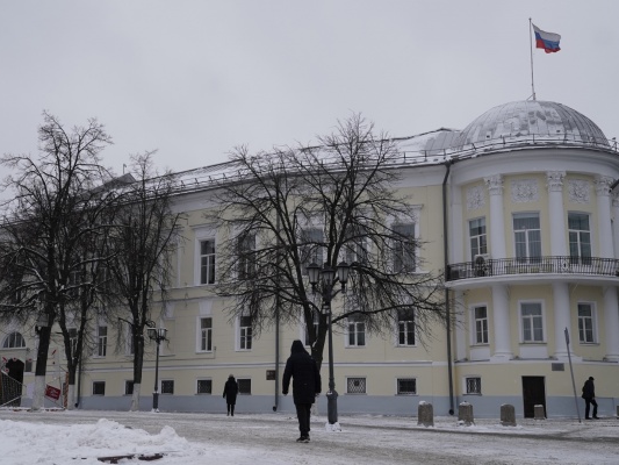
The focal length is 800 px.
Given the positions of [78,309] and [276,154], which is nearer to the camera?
[276,154]

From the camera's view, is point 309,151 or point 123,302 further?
point 123,302

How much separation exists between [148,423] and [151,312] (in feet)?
73.1

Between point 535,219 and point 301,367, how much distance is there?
74.8 ft

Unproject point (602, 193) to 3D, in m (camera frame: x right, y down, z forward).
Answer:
(13.34, -1.77, 36.33)

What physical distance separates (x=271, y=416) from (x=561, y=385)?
1231 cm

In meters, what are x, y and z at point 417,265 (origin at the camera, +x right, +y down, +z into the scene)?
(4.77, 1.46, 35.33)

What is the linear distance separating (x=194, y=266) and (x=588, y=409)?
71.9ft

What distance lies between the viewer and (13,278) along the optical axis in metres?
36.4

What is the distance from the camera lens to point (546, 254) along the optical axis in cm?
3525

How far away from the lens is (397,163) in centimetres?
3871

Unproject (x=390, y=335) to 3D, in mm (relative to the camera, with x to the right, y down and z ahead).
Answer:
(3797, 4800, 37406)

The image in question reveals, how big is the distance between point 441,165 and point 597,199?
284 inches

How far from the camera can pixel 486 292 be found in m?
36.3

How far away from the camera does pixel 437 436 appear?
19463mm

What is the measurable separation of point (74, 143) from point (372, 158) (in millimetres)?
13227

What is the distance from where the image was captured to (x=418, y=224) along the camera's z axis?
126 ft

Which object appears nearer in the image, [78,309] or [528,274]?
[528,274]

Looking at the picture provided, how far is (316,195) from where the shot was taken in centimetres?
3706

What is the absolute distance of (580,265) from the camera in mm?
35009

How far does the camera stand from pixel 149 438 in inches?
520
